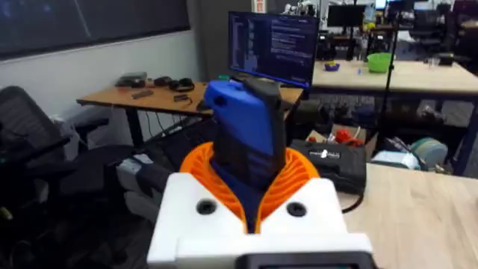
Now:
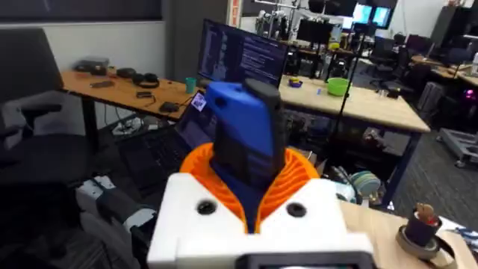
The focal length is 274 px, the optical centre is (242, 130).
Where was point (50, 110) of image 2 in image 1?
[98, 125]
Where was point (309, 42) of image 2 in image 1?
[341, 28]
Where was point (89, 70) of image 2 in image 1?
[129, 84]
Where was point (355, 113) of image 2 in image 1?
[405, 86]
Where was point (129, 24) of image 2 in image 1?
[161, 37]
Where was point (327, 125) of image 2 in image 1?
[374, 108]
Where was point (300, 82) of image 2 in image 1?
[337, 65]
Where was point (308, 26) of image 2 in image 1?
[338, 11]
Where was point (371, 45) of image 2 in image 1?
[411, 21]
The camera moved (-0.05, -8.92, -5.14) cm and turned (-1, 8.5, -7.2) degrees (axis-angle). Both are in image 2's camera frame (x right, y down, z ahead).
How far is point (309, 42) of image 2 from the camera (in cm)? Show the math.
In image 1: (341, 28)
Lens distortion: small
Corrected for the turn = (341, 28) rotated by (1, -8.5, 7.2) degrees = (309, 37)
Shift in y = 37 - 42 = -5 px, too small to triangulate
Depth by eye ≈ 610.9 cm
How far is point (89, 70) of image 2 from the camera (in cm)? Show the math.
In image 1: (129, 84)
Lens distortion: small
Corrected for the turn = (129, 84) rotated by (1, -8.5, 7.2) degrees = (85, 58)
Shift in y = 58 - 70 = -12 px
Pixels from centre = 58 - 130 = -72 px
Depth = (focal length × move down - pixels from centre × move ahead) / shift = (274 × (-8.92) - (-72) × (-5.14)) / (-12) = (-2444.08 - 370.08) / (-12) = -2814.16 / (-12) = 234.5 cm
